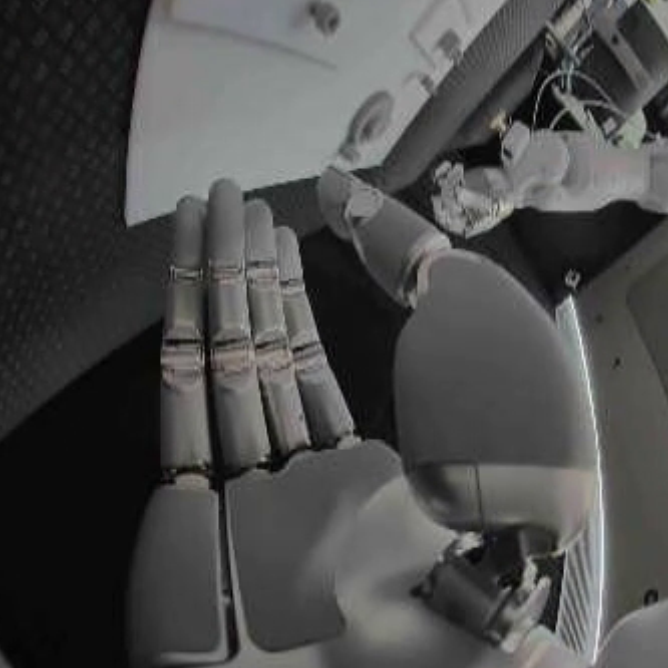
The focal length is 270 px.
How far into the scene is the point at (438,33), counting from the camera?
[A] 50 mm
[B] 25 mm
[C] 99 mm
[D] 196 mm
[D]
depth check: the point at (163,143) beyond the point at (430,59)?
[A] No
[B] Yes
[A]
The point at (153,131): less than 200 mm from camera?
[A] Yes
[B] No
[A]
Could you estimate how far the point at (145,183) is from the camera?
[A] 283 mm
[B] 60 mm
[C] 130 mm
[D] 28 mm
[C]
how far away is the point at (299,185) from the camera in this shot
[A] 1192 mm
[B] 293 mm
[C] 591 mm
[B]
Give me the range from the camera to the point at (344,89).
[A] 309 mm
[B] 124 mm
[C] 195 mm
[C]
